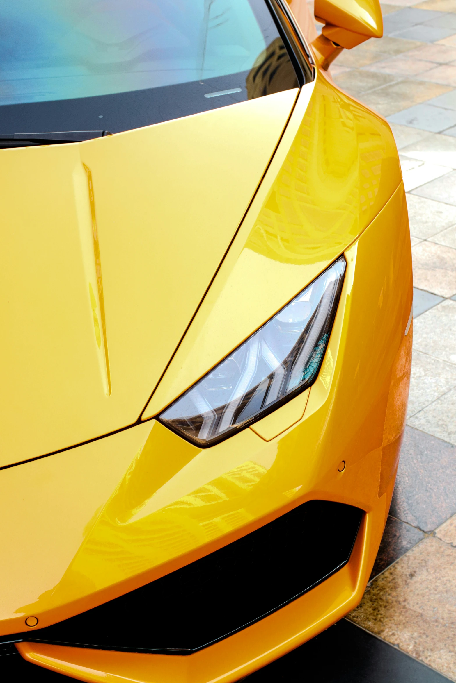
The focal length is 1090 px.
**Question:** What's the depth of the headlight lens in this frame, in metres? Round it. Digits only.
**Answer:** 2.2

